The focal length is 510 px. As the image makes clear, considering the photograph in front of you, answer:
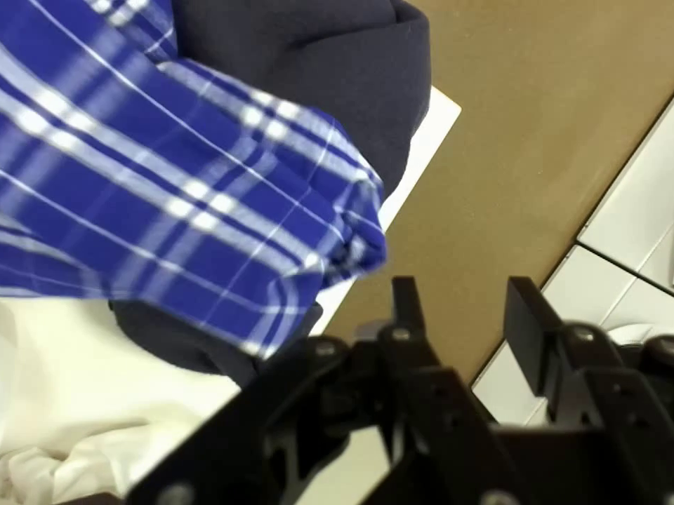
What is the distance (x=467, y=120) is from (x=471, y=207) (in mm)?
285

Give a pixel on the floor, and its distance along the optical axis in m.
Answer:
(510, 141), 1.607 m

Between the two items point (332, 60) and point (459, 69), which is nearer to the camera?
point (332, 60)

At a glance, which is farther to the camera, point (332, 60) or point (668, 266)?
point (668, 266)

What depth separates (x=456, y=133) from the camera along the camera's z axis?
1.53m

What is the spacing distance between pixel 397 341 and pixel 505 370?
1835mm

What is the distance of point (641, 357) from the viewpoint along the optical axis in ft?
0.40

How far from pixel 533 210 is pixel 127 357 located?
5.057ft

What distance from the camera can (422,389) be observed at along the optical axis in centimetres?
9.6

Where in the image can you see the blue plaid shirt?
(160,161)

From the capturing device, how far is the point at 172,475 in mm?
83

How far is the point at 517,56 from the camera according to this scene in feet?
4.92

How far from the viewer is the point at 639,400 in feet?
0.30

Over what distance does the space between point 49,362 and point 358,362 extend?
0.43 m

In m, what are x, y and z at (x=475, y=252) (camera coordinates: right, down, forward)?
(0.470, 0.001, 1.722)

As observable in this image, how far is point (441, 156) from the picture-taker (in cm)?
154.9

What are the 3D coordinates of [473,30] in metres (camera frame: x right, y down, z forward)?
(0.383, -0.623, 1.427)

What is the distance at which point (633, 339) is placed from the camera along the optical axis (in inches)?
58.49

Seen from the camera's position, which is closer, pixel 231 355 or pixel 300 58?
pixel 300 58
